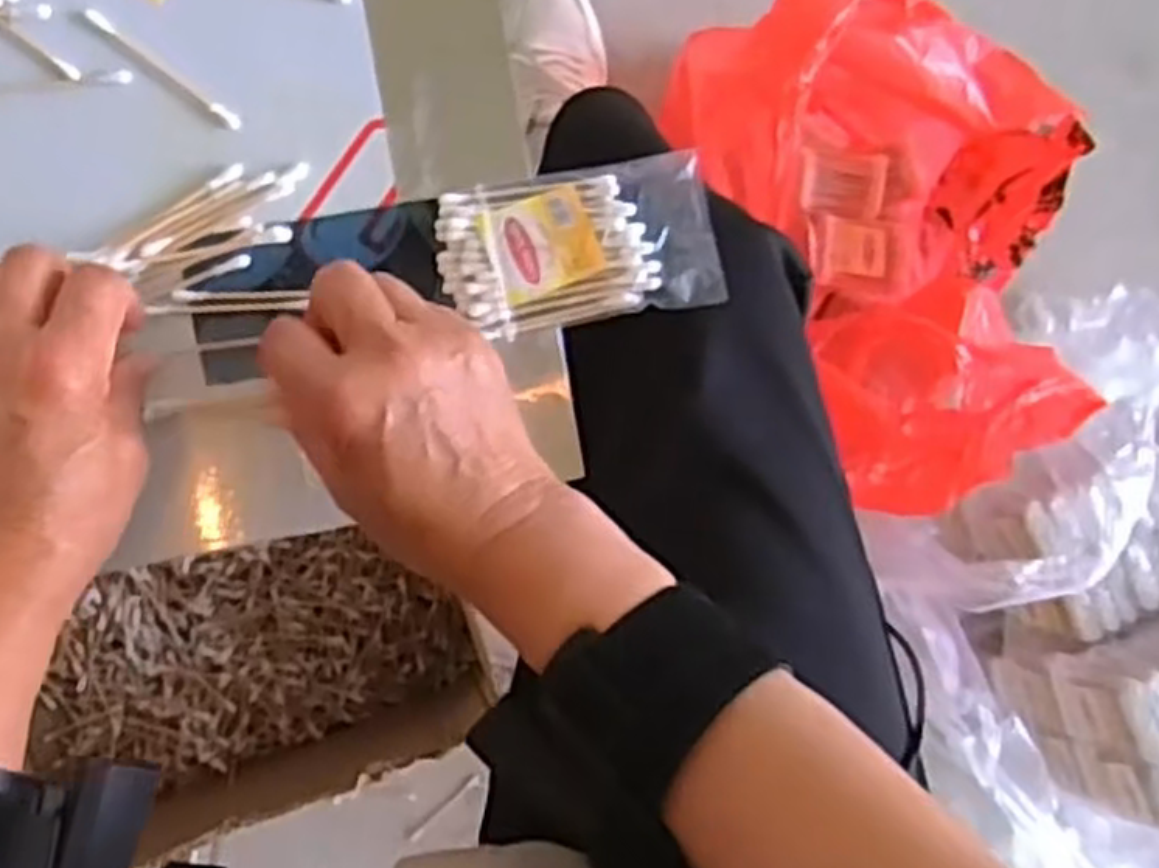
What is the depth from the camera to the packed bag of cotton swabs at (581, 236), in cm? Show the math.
Edge pixels: (439, 276), (712, 225)
Physical size across the view: about 11.5 cm
Size in the image = sqrt((712 - 439)^2 + (276 - 225)^2) = 278 px
Focal length: about 1120 px
Depth = focal length * physical size / size in the image = 1120 * 11.5 / 278 = 46.3 cm
